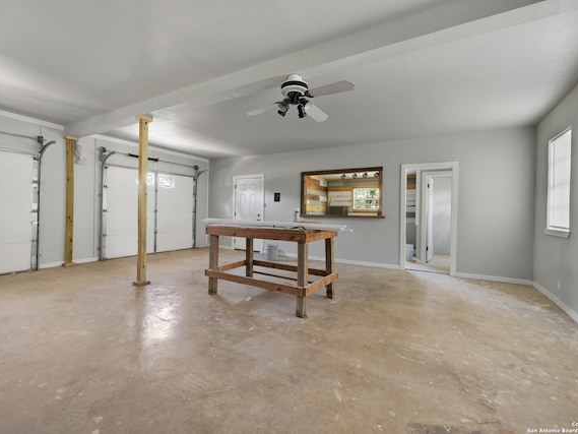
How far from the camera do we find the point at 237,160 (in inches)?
307

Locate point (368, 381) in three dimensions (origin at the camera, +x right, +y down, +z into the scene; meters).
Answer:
(0.53, 1.09, 1.86)

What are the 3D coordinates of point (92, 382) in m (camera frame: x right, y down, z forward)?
(-1.26, 1.06, 1.79)

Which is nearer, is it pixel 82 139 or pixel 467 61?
pixel 467 61

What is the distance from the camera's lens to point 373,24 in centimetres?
223

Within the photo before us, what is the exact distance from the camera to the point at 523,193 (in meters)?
4.61

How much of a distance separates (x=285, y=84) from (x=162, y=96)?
2.00 meters

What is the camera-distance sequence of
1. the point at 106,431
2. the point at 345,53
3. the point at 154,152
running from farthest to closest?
the point at 154,152, the point at 345,53, the point at 106,431

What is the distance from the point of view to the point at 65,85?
3528 mm

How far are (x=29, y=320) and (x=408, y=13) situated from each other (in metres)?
4.35

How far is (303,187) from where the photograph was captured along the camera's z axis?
6.69 meters

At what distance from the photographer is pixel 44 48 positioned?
2.71 meters

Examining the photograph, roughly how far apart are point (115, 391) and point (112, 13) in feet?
9.04

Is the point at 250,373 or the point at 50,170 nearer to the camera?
the point at 250,373

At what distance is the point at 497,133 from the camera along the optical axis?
15.7 feet

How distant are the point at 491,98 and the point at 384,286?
2.90 metres

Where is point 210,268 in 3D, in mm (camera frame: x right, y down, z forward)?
(-1044, 690, 3731)

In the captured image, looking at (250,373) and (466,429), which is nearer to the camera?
(466,429)

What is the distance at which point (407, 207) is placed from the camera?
26.3 feet

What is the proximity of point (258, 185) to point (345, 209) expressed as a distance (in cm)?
319

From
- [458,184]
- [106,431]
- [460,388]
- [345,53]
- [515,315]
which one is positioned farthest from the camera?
[458,184]

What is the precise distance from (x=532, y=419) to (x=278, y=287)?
6.98ft

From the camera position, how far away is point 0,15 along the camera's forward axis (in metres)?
2.25
